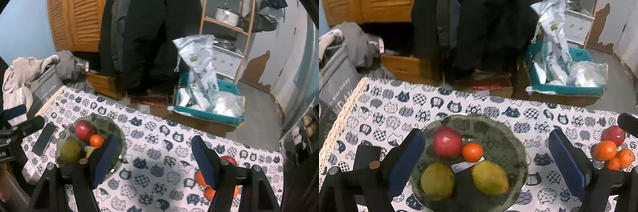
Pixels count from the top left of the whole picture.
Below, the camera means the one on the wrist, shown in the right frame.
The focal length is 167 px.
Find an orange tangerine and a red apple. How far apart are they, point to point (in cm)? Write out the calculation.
Orange tangerine: pixel (472, 152), depth ≈ 32.2 cm
Red apple: pixel (447, 142), depth ≈ 30.8 cm
Offset across the image ≈ 5.4 cm
Depth offset = 32.2 − 30.8 = 1.4 cm
Total distance = √(offset across the image² + depth offset²) = √(5.4² + 1.4²) = 5.6 cm
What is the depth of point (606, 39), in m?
1.512
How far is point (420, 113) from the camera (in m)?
0.414
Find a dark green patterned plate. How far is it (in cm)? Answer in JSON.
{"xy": [514, 144], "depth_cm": 33.9}
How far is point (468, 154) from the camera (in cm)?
32.1
